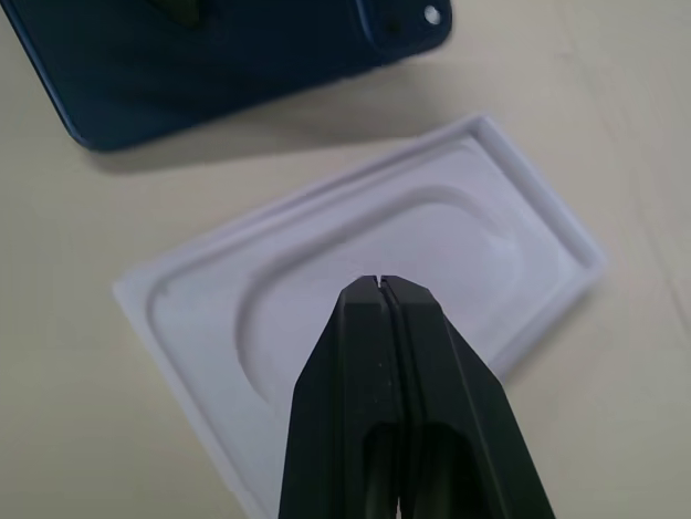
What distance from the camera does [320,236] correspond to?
6.67 inches

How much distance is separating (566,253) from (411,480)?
18.6 cm

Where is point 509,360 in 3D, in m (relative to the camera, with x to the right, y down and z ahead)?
(0.065, 0.040, 0.173)

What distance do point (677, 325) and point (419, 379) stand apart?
22.1 cm

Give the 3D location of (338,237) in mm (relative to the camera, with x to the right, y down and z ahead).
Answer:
(-3, -9, 173)

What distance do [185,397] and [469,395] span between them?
0.322 ft

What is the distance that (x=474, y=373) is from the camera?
0.065m

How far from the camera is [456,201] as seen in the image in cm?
20.8

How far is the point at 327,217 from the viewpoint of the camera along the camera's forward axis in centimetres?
17.4

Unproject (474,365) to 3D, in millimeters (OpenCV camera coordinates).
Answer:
(20, 16, 67)

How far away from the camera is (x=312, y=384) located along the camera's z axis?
6.5cm

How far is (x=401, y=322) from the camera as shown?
0.070 metres

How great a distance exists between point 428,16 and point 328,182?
0.293ft

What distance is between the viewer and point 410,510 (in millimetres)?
63

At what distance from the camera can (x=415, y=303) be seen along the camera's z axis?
0.074 meters

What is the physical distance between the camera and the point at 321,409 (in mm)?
61
